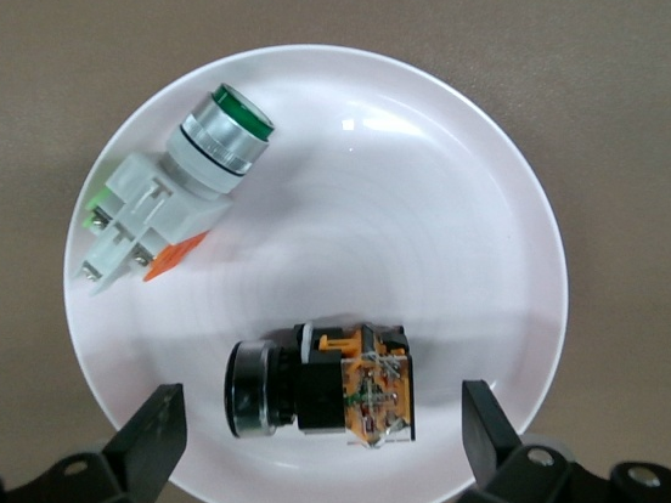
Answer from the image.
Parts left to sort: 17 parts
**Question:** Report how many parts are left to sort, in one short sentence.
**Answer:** There are 17 parts left to sort.

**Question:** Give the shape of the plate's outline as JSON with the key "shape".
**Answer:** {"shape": "round"}

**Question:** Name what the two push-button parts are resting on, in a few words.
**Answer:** A white plate

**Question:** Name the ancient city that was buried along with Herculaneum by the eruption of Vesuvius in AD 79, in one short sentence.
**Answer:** The city was Pompeii.

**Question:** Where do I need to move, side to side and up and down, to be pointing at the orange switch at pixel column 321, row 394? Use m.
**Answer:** Roughly 0.001 meters left and 0.003 meters down.

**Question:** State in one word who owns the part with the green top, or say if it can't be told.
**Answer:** Unknown

